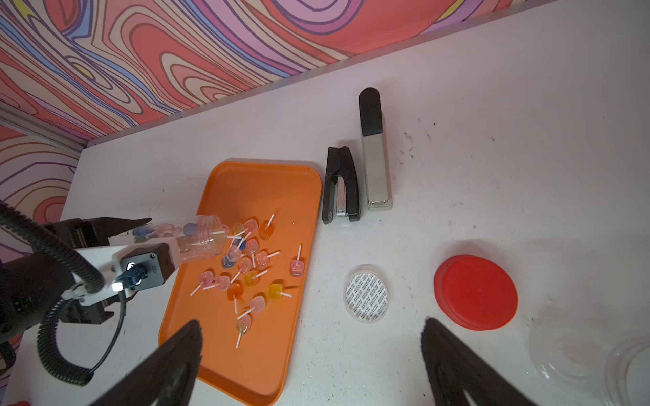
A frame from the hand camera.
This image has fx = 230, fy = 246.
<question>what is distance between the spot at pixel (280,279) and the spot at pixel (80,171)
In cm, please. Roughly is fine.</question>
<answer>65</answer>
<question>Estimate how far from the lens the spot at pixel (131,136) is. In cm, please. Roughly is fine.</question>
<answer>56</answer>
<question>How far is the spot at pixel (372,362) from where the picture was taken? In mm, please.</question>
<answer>265</answer>
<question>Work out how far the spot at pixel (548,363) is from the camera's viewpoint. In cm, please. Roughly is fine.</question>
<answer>22</answer>
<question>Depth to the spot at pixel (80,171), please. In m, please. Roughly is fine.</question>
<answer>0.60</answer>
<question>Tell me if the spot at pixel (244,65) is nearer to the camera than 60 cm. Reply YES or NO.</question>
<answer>YES.</answer>
